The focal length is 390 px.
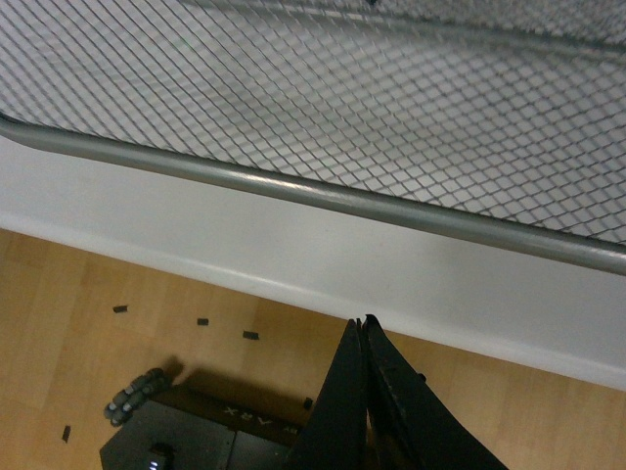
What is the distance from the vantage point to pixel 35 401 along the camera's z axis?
1.042m

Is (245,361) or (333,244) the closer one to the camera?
(333,244)

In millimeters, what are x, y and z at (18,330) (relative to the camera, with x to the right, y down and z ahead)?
(-820, 252, 1071)

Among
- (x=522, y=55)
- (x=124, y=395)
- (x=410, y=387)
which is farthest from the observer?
(x=124, y=395)

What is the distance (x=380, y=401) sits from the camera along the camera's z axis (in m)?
0.078

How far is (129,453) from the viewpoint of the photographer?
0.839 meters

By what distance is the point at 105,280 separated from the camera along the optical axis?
104.8 centimetres

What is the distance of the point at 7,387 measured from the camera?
1.061 meters

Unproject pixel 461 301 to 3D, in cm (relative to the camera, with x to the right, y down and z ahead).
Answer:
(7.1, 3.0, 18.7)

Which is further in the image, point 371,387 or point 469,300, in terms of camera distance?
point 469,300

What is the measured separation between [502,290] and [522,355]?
32 mm

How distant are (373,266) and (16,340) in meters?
1.251

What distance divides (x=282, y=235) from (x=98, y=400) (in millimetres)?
1065

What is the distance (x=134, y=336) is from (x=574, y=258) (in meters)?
1.094

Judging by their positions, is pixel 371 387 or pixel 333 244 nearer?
pixel 371 387

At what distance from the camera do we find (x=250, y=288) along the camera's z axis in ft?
0.677

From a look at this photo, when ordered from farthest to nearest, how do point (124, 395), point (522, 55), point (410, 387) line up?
point (124, 395)
point (522, 55)
point (410, 387)

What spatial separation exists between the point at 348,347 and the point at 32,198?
235 millimetres

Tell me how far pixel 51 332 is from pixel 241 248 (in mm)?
1111

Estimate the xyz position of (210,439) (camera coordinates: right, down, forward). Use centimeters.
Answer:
(-21.5, 41.7, 81.0)

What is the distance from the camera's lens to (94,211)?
0.225 m

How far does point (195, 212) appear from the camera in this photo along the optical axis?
21.4 centimetres

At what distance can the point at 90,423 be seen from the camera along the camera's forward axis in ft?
3.314
